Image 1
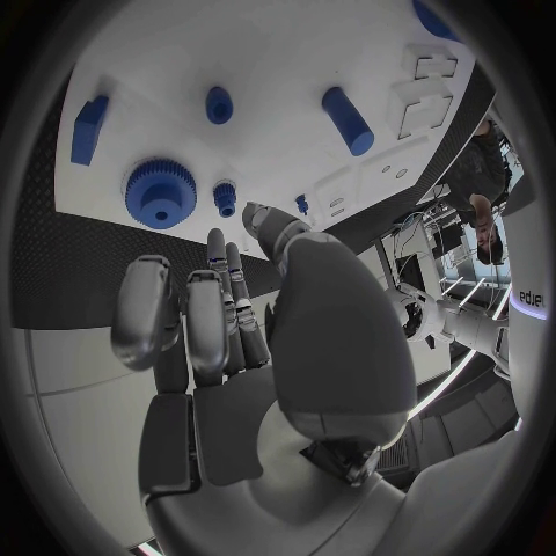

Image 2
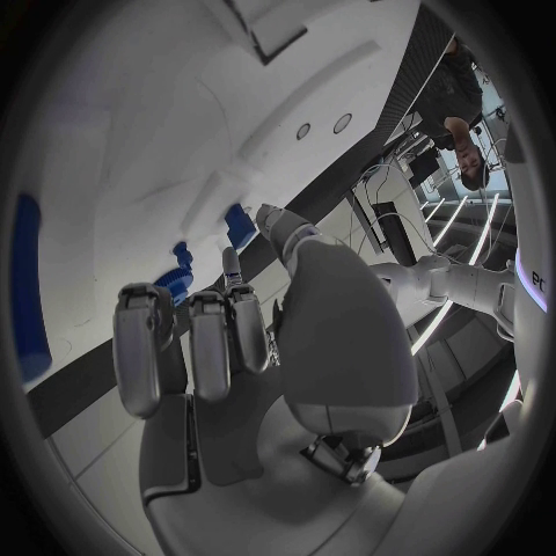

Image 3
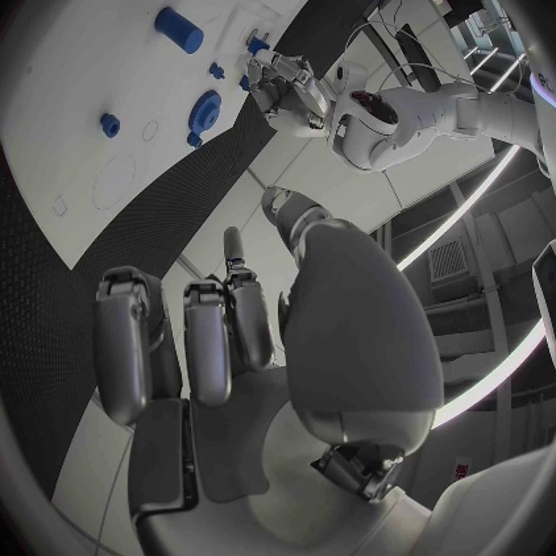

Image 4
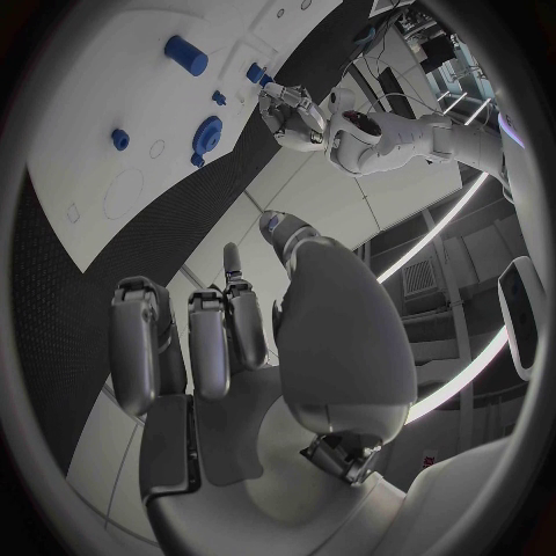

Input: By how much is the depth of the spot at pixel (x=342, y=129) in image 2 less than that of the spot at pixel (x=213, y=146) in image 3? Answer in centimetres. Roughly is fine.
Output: 26 centimeters
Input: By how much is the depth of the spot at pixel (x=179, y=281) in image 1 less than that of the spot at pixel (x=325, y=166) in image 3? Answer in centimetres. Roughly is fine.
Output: 99 centimeters
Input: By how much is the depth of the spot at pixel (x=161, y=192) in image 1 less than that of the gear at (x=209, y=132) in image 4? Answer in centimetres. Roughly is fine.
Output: 11 centimeters
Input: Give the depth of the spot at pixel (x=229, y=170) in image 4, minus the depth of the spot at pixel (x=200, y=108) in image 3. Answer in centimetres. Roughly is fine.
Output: 31 centimeters
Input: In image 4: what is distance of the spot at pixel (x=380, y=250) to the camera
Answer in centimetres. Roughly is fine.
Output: 307 centimeters
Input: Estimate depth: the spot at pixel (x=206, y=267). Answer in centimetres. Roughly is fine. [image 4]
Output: 115 centimeters
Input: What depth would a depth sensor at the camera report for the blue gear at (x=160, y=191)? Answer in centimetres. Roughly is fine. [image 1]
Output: 9 centimeters
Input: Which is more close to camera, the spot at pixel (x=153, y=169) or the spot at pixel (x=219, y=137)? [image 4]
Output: The spot at pixel (x=153, y=169)
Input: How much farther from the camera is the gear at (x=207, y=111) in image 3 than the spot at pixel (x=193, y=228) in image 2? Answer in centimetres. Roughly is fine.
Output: 9 centimeters
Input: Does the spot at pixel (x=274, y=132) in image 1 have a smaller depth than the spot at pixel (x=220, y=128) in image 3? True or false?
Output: True
